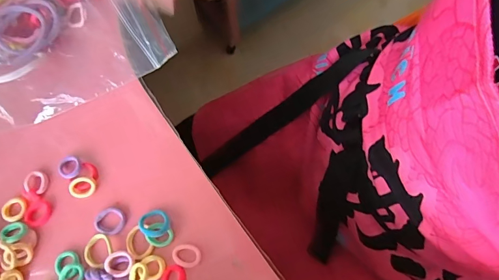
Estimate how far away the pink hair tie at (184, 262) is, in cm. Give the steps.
Opposite edges: (171, 256), (201, 256)
Physical size ~ 2.3 cm
Size in pixels = 201 - 171 = 30 px
Focal length ~ 370 px
Depth = focal length * physical size / size in pixels = 370 * 2.3 / 30 = 28.4 cm
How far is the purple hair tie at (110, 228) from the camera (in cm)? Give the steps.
Opposite edges: (94, 221), (126, 221)
Physical size ~ 2.6 cm
Size in pixels = 126 - 94 = 32 px
Depth = focal length * physical size / size in pixels = 370 * 2.6 / 32 = 30.1 cm
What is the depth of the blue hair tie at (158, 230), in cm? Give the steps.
Opposite edges: (138, 223), (170, 223)
Physical size ~ 2.5 cm
Size in pixels = 170 - 138 = 32 px
Depth = focal length * physical size / size in pixels = 370 * 2.5 / 32 = 28.9 cm
